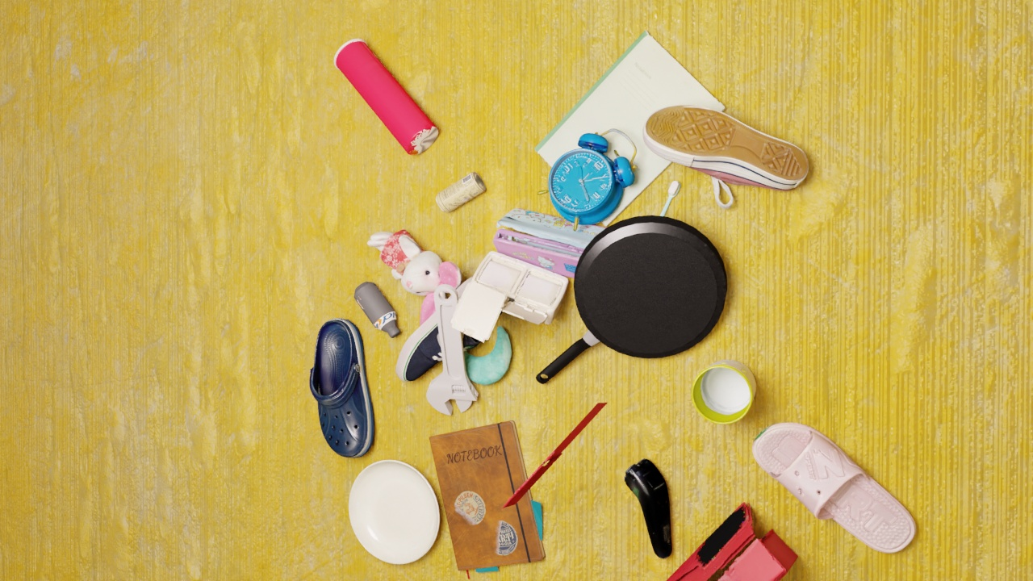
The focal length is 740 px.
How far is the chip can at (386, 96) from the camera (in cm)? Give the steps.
Opposite edges: (343, 44), (428, 148)
Actual size across the line of sight ≈ 23.4 cm
Size in the image = √((428 − 343)² + (148 − 44)²) = 134 px
Distance from the camera = focal length × actual size ÷ size in the image = 740 × 23.4 ÷ 134 = 129.2 cm
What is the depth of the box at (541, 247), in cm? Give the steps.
Opposite edges: (497, 223), (587, 245)
Actual size across the line of sight ≈ 14.8 cm
Size in the image = √((587 − 497)² + (245 − 223)²) = 93 px
Distance from the camera = focal length × actual size ÷ size in the image = 740 × 14.8 ÷ 93 = 117.8 cm
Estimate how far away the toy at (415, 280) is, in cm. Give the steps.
Opposite edges: (373, 233), (430, 316)
Actual size across the line of sight ≈ 17.1 cm
Size in the image = √((430 − 373)² + (316 − 233)²) = 101 px
Distance from the camera = focal length × actual size ÷ size in the image = 740 × 17.1 ÷ 101 = 125.3 cm
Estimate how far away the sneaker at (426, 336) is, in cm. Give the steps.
Opposite edges: (470, 278), (401, 379)
Actual size across the line of sight ≈ 20.4 cm
Size in the image = √((470 − 401)² + (379 − 278)²) = 122 px
Distance from the camera = focal length × actual size ÷ size in the image = 740 × 20.4 ÷ 122 = 123.7 cm
